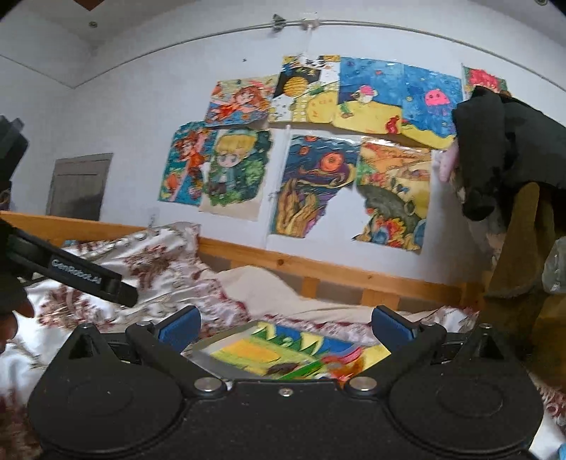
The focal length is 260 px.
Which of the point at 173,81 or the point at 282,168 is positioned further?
the point at 173,81

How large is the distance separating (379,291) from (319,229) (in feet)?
0.940

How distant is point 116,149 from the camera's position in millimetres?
1196

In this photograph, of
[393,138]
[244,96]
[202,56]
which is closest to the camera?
[393,138]

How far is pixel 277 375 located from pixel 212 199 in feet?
2.467

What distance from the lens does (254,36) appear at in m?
0.998

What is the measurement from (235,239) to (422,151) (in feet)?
2.464

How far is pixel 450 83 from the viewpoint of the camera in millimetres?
759

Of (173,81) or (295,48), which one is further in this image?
(173,81)

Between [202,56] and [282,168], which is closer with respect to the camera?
[282,168]

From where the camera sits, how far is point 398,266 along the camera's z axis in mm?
810

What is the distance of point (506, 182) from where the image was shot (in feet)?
1.265

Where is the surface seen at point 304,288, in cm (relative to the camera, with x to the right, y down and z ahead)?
(5.6, 13.8, 82.7)

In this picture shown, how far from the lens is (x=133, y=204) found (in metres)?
1.127

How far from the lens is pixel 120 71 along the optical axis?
1.277 metres

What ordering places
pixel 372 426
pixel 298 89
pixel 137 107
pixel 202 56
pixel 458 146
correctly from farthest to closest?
pixel 137 107 > pixel 202 56 > pixel 298 89 > pixel 458 146 > pixel 372 426

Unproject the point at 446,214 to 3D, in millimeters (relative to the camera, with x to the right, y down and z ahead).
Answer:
(536, -99, 768)

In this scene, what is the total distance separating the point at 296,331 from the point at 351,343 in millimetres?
139

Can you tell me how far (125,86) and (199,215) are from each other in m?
1.156

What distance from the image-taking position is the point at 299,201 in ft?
2.980

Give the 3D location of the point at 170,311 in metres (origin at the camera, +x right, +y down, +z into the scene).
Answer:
(-0.259, 0.149, 0.540)

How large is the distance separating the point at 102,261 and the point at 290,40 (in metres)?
1.159

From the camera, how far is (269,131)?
0.948 metres
